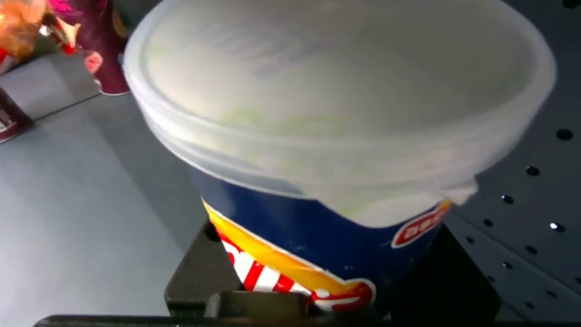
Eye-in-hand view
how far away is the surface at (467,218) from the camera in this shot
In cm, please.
I'd estimate 20.1 cm.
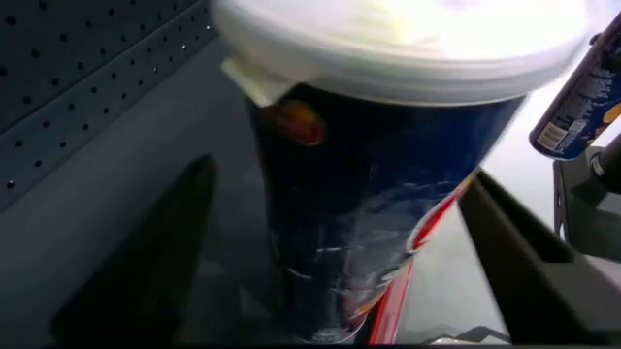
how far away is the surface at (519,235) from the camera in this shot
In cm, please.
I'd estimate 8.8 cm.
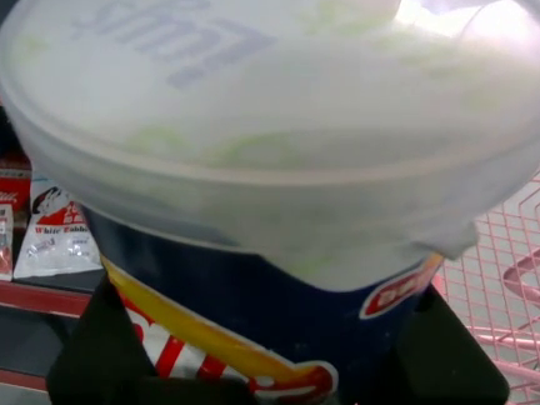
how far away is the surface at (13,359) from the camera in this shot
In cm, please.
I'd estimate 87.4 cm.
